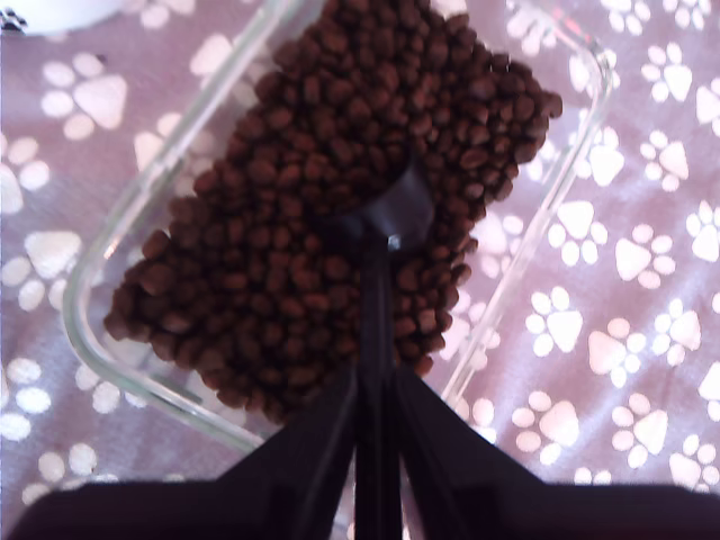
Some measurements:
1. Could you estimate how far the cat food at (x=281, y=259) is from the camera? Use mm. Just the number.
175
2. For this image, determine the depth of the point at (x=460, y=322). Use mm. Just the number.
231
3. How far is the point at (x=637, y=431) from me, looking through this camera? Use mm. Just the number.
250
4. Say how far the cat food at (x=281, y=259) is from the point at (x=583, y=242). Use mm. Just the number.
156
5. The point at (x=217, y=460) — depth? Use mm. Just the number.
199
